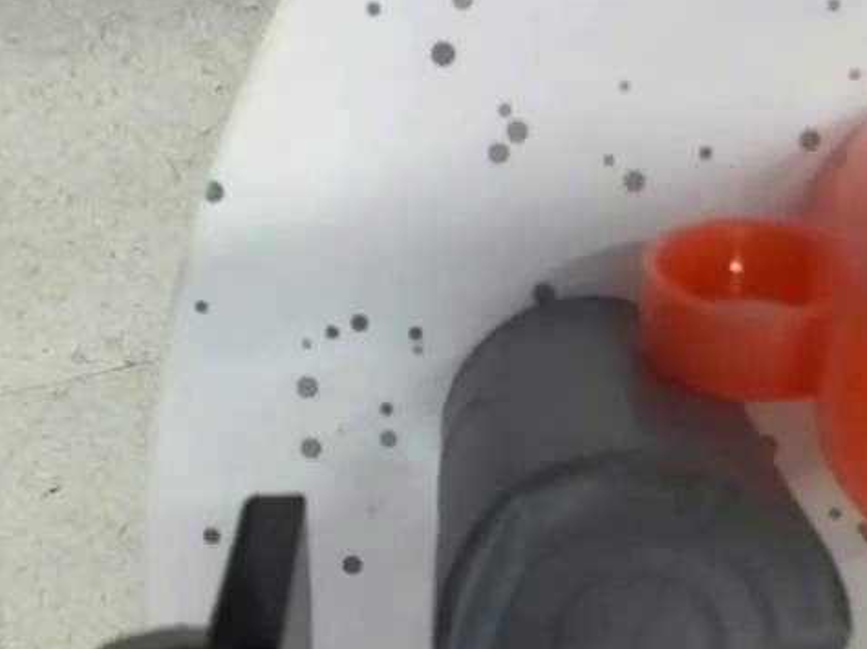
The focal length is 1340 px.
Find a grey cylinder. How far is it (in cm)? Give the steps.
Location: (642, 604)
Opposite edges: (437, 552), (833, 565)
Apparent size = sqrt((833 - 437)**2 + (565 - 552)**2) = 396 px
True size ~ 4.0 cm
Distance from the camera = focal length * true size / apparent size = 1340 * 4.0 / 396 = 13.5 cm
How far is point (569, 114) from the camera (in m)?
0.18
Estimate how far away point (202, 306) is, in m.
0.19
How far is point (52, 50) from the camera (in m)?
0.74
